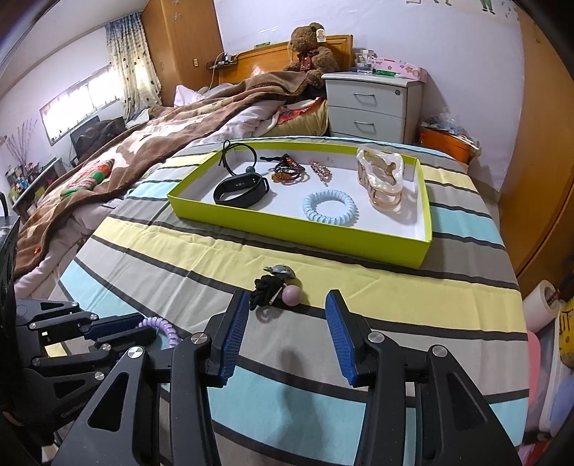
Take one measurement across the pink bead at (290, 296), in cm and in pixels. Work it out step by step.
Physical span ≈ 1.6 cm
Edges: (289, 306), (293, 285)
Apparent span = sqrt((293 - 289)^2 + (306 - 285)^2) = 21 px
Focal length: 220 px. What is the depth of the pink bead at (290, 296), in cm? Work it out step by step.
Distance = focal length * physical span / apparent span = 220 * 1.6 / 21 = 16.8 cm
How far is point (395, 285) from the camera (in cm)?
15.5
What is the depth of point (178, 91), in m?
1.557
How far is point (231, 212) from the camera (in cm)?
20.1
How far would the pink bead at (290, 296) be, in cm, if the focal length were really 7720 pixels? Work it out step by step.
Distance = focal length * physical span / apparent span = 7720 * 1.6 / 21 = 588.2 cm
